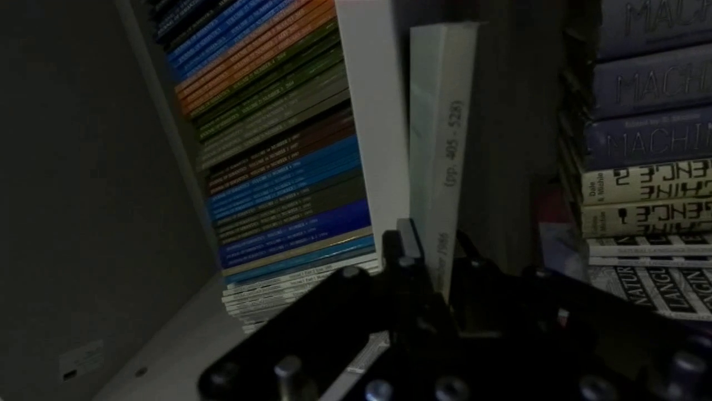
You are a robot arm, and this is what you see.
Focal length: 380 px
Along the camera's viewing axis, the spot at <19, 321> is 39.8 centimetres out.
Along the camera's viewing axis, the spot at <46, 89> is 42.2 centimetres out.
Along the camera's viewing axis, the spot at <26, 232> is 40.4 centimetres out.
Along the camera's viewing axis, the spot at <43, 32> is 41.9 centimetres out.
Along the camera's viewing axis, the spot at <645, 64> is 24.7 centimetres out.
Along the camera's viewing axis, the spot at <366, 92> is 17.2 centimetres out.
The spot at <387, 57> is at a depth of 16.2 centimetres.
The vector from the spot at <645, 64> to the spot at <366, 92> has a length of 20.2 centimetres.
